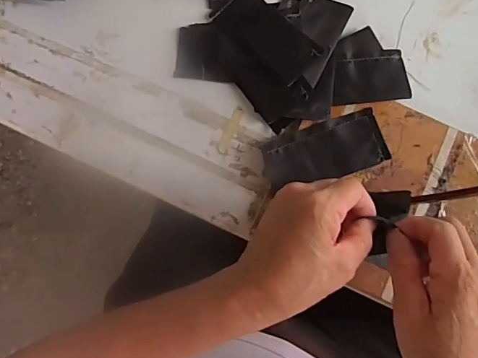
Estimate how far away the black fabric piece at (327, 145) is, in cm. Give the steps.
Opposite edges: (263, 170), (382, 134)
Actual span ≈ 11.9 cm
Span in pixels = sqrt((382 - 263)^2 + (170 - 134)^2) = 124 px
Focal length ≈ 420 px
Distance from the camera = focal length * actual span / span in pixels = 420 * 11.9 / 124 = 40.3 cm
